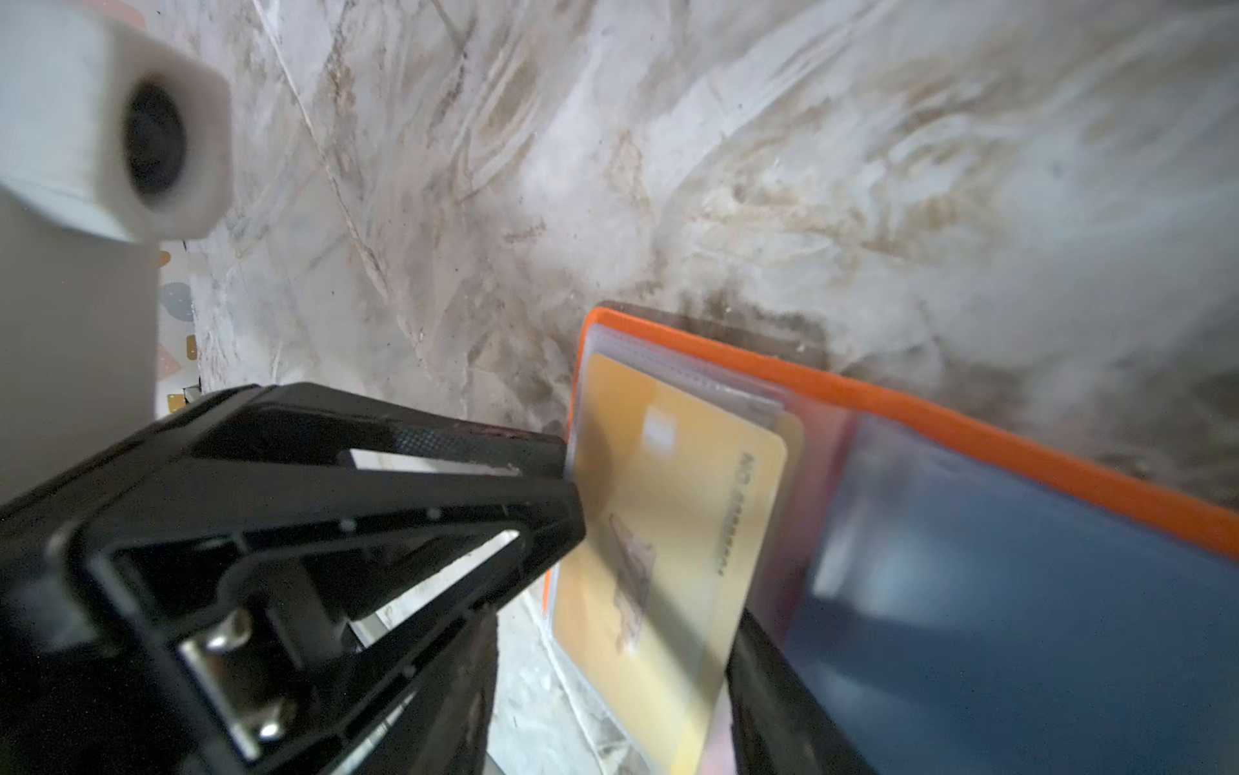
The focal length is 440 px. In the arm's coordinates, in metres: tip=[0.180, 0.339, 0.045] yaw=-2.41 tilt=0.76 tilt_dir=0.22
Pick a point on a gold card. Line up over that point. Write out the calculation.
Gold card: at (670, 524)
Going straight down, the gripper lands at: (636, 607)
Offset right in the image ≈ 0.009 m
Offset up in the image ≈ 0.022 m
Image right, in the arm's axes = (cos(yaw), sin(yaw)) = (cos(-2.41), sin(-2.41)) = (-0.744, -0.668)
Image up, in the arm's axes = (-sin(yaw), cos(yaw)) = (0.668, -0.744)
Move = offset right · image right + offset up · image up = 0.009 · (-0.744, -0.668) + 0.022 · (0.668, -0.744) = (0.008, -0.022) m
Target = tip + move = (0.180, 0.339) + (0.008, -0.022) = (0.188, 0.317) m
Length of the move = √(0.008² + (-0.022)²) = 0.023 m
Lined up before the move (within 0.02 m)? 0.023 ≥ 0.02, so no
